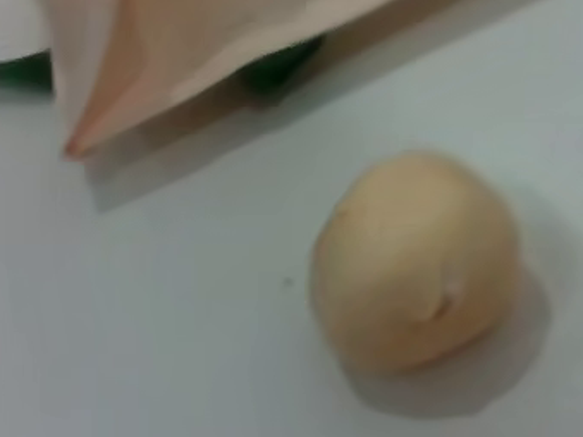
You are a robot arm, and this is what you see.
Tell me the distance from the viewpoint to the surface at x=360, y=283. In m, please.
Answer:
0.235 meters
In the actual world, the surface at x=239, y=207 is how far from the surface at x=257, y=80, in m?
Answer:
0.059 meters
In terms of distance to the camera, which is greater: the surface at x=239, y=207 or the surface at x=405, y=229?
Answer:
the surface at x=239, y=207
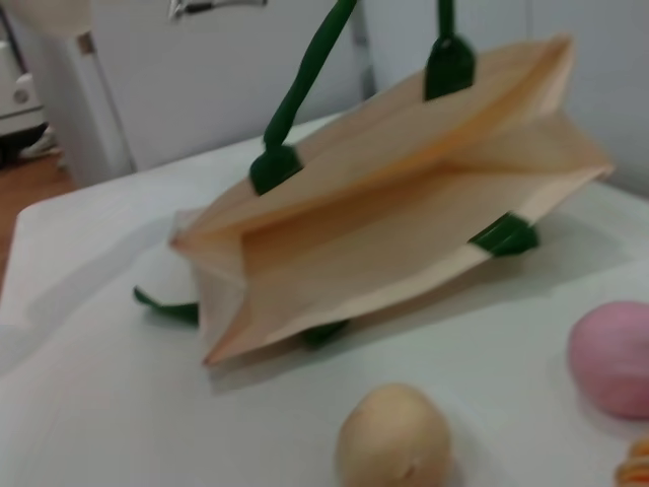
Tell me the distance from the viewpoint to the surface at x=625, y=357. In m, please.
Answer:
0.282 meters
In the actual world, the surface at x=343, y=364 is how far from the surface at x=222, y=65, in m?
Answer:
0.599 meters
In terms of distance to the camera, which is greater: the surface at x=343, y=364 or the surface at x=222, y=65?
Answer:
the surface at x=222, y=65
